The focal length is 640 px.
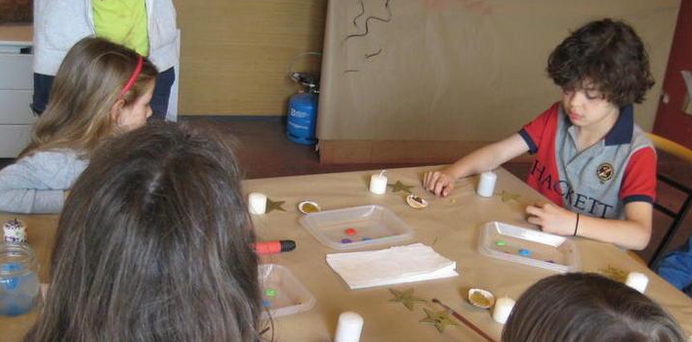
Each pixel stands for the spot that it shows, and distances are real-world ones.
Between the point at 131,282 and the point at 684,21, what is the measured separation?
4725 mm

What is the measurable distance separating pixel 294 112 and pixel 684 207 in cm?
240

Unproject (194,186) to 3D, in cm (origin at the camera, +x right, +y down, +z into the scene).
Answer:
(-17, 2, 73)

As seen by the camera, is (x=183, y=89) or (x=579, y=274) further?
(x=183, y=89)

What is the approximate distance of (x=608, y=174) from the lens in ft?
5.92

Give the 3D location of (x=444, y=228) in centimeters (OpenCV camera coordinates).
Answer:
(24, 14, 154)

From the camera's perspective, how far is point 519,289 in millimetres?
1304

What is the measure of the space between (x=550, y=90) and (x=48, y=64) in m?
2.88

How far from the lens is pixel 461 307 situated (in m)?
1.22

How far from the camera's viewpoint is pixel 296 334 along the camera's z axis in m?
1.08

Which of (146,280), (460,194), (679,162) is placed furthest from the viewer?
(679,162)

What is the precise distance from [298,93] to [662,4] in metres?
2.36

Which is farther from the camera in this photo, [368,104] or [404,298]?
[368,104]

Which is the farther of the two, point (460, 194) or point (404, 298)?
point (460, 194)

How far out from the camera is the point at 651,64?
13.3 ft

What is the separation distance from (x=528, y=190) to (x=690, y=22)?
3.38 m

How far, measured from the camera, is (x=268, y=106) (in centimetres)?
425

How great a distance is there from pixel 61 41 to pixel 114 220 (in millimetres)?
1714

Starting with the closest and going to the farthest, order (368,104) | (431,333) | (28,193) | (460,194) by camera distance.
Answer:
(431,333)
(28,193)
(460,194)
(368,104)

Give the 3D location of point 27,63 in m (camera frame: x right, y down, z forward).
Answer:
(-1.41, -0.48, 2.87)

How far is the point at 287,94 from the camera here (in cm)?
425

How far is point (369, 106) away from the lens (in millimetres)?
3612

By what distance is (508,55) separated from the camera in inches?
149
